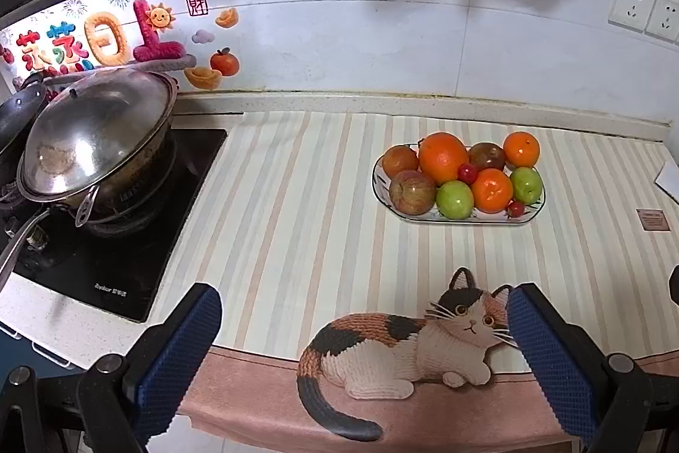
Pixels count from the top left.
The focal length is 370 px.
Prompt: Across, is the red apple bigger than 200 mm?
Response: nope

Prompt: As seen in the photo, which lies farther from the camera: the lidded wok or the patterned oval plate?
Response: patterned oval plate

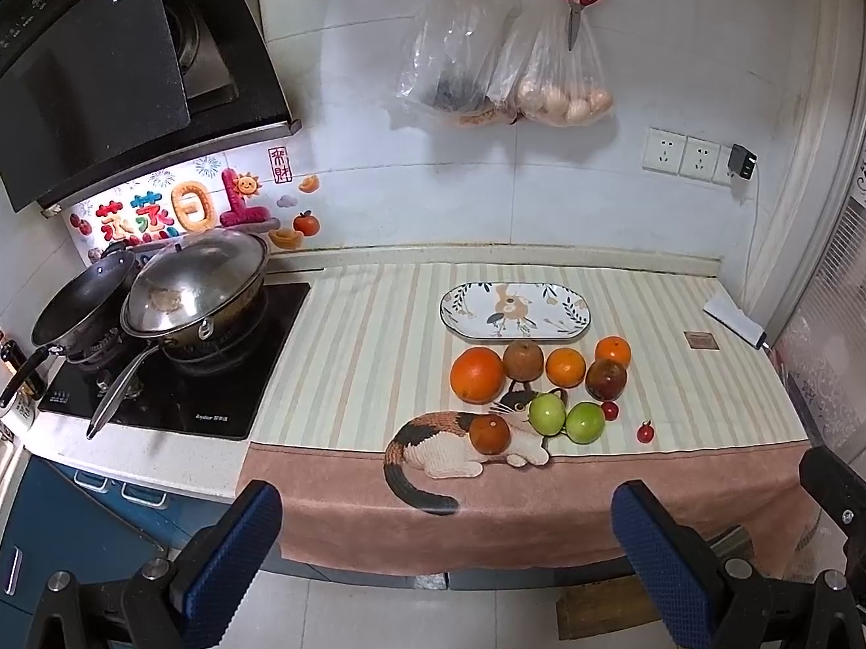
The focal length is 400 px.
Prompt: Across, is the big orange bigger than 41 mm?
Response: yep

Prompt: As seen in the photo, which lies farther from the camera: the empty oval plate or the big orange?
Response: empty oval plate

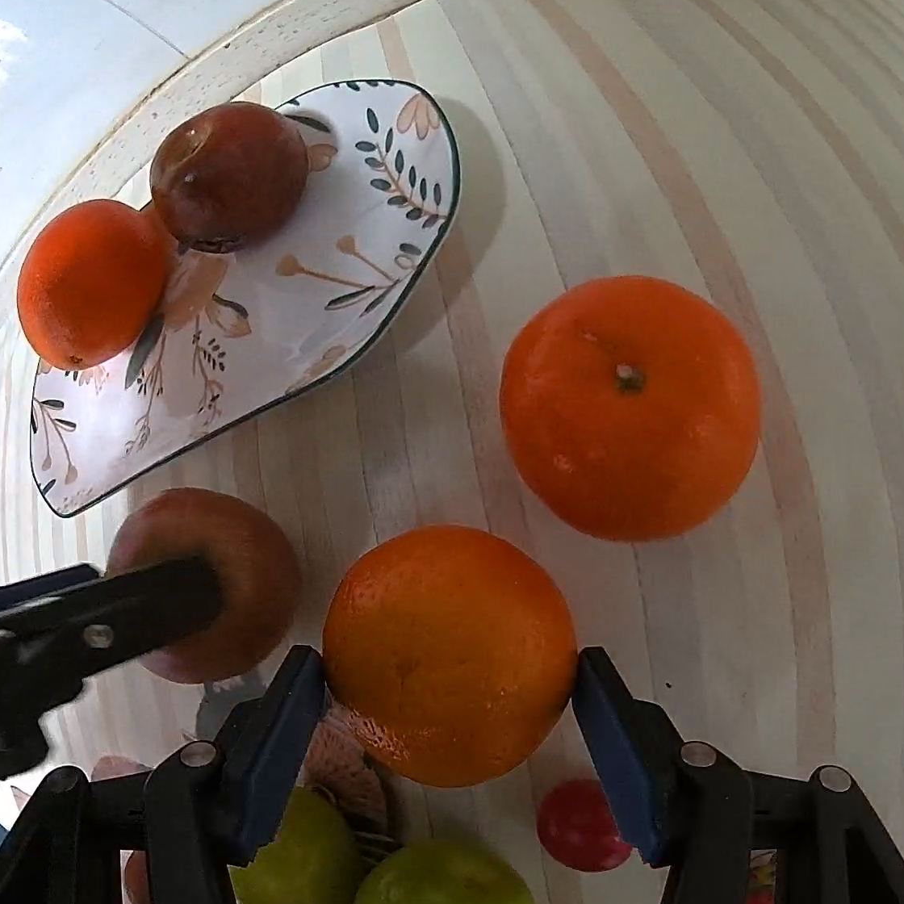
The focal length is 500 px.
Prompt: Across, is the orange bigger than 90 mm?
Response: nope

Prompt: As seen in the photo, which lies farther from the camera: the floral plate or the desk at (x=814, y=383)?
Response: floral plate

